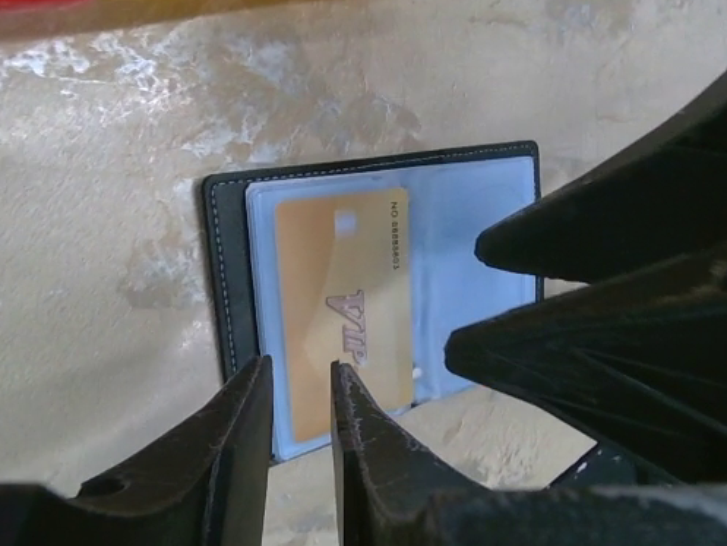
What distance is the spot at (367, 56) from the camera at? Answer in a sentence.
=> Along the camera's viewing axis, the spot at (367, 56) is 206 millimeters out.
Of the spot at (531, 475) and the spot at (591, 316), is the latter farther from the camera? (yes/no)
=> No.
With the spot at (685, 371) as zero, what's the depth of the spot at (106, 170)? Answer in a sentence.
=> Subtracting the depth of the spot at (685, 371) from that of the spot at (106, 170) gives 32 millimeters.
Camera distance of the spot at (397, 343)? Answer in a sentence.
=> The spot at (397, 343) sits 224 millimeters from the camera.
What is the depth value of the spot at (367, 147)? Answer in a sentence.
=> The camera depth at the spot at (367, 147) is 211 millimeters.
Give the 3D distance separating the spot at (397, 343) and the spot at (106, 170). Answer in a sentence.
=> The vector from the spot at (397, 343) to the spot at (106, 170) has a length of 122 millimeters.
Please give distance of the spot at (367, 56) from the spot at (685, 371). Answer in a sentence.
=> The vector from the spot at (367, 56) to the spot at (685, 371) has a length of 144 millimeters.
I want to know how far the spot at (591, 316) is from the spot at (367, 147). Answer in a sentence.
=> The straight-line distance between the spot at (591, 316) and the spot at (367, 147) is 109 millimeters.
